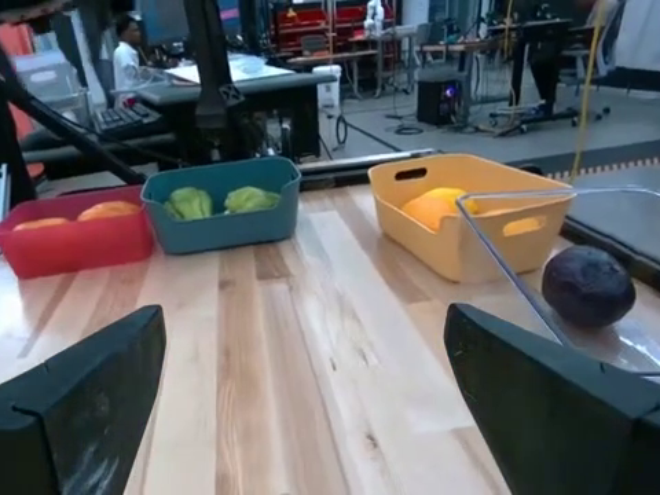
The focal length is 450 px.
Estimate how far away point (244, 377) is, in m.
0.356
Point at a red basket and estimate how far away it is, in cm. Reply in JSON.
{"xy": [98, 242], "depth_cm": 55.3}
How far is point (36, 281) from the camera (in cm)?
55.3
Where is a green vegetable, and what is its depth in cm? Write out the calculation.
Position in the image: (190, 205)
Edges: (165, 203), (211, 203)
Apparent size = 211 - 165 = 46 px
Actual size ≈ 6.3 cm
Distance from the camera = focal length * actual size / apparent size = 450 * 6.3 / 46 = 61.6 cm
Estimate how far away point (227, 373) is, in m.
0.361
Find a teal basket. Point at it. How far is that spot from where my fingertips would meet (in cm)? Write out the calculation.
Where the fingertips would meet: pixel (308, 329), depth ≈ 10.9 cm
Teal basket: pixel (223, 231), depth ≈ 56.3 cm
Ahead = object depth - fingertip depth = 56.3 - 10.9 = 45.4 cm
Right of the fingertips ≈ -6.2 cm
Down from the fingertips ≈ -4.5 cm
Distance = sqrt(ahead^2 + right^2 + down^2) = sqrt(45.4^2 + (-6.2)^2 + (-4.5)^2) = 46.0 cm
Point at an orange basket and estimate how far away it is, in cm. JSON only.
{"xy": [448, 248], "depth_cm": 43.3}
